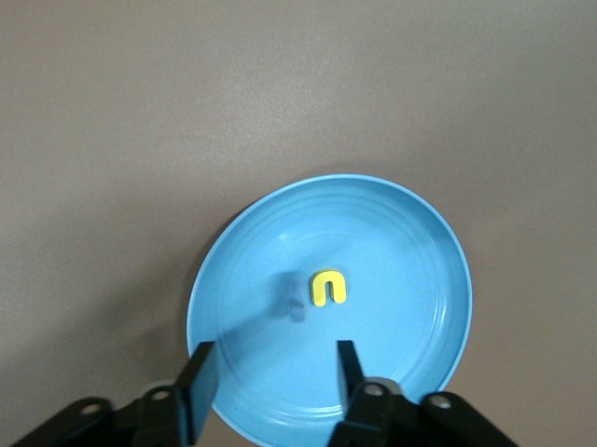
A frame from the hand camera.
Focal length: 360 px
Prompt: How far ahead along the tool axis is the yellow u-shaped letter from the TCP?
Response: 8.8 centimeters

Prompt: Quick one: is the blue plate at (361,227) leftward of the tool tip? Yes or no?
Response: No

Prompt: Before grasping the yellow u-shaped letter, does the gripper need to go left? Yes or no?
Response: No

Prompt: What is the depth gap between the gripper fingertips and the blue plate, along the approach direction only?
Response: 9.7 centimeters

